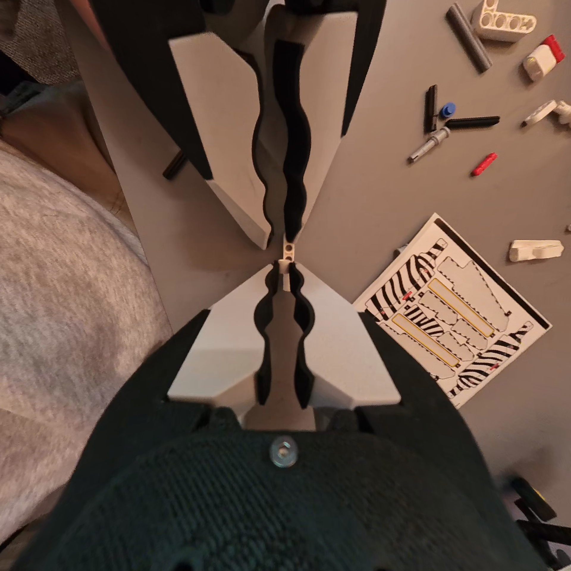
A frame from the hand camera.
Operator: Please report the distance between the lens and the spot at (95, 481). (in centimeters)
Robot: The depth is 4.9 centimeters.
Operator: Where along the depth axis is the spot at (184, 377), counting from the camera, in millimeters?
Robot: The depth is 69 millimeters.
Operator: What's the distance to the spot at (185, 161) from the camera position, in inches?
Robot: Roughly 6.0 inches.
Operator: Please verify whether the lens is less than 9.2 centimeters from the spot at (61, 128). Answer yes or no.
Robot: No
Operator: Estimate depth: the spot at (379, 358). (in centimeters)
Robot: Estimated at 7.5 centimeters.
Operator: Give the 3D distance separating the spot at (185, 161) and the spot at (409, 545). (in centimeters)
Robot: They're about 18.7 centimeters apart.
